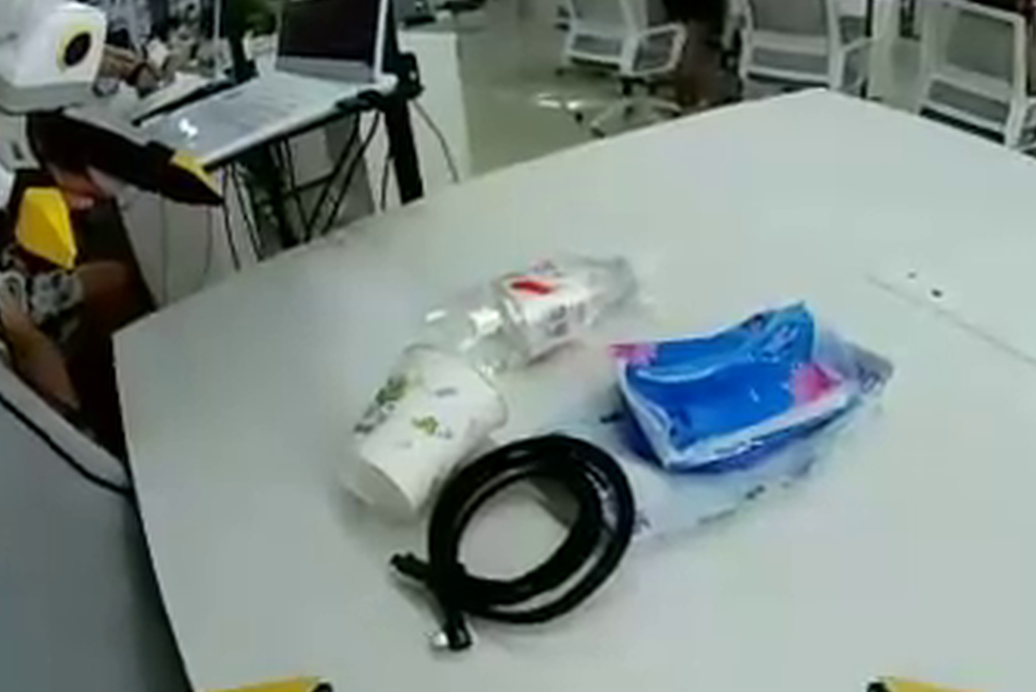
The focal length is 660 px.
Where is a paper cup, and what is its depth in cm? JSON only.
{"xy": [436, 405], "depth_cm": 34.5}
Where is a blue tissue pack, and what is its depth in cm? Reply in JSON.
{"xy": [721, 399], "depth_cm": 38.1}
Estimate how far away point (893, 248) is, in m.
0.578
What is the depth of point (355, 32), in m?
0.599
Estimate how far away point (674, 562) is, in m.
0.323
